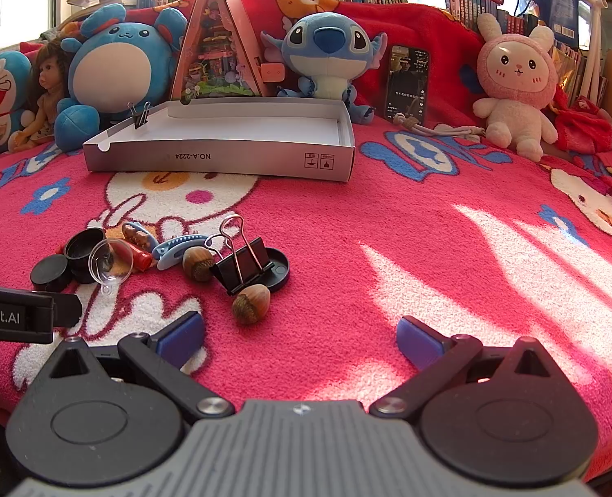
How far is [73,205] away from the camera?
0.775 ft

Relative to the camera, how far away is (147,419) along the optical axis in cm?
4.7

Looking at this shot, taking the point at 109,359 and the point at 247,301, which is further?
the point at 247,301

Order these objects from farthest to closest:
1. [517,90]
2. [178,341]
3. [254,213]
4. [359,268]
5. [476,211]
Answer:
1. [517,90]
2. [476,211]
3. [254,213]
4. [359,268]
5. [178,341]

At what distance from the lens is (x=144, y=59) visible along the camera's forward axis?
1.250 ft

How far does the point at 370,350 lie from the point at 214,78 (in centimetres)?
49.0

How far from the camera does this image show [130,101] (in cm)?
41.3

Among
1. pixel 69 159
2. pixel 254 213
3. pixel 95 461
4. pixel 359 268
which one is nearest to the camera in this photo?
pixel 95 461

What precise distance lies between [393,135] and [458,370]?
1.330ft

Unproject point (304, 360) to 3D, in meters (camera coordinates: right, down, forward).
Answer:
(-0.001, 0.054, 0.140)

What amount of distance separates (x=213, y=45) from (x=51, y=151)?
12.95 inches

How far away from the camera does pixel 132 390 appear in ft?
0.180

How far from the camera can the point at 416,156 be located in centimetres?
35.5

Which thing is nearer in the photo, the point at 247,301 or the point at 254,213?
the point at 247,301

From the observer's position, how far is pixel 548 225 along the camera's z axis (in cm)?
25.3

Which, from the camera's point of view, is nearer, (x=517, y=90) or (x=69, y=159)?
(x=69, y=159)

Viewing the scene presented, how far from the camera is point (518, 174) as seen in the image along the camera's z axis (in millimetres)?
351

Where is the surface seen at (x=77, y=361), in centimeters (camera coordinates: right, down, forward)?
(-6.9, 3.4, 6.8)

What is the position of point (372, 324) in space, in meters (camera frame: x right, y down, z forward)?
(0.036, 0.041, 0.159)

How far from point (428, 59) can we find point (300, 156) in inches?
16.40

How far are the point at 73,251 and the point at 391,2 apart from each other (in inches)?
27.35

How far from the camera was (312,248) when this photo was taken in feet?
0.680

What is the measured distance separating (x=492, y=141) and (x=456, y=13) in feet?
0.970
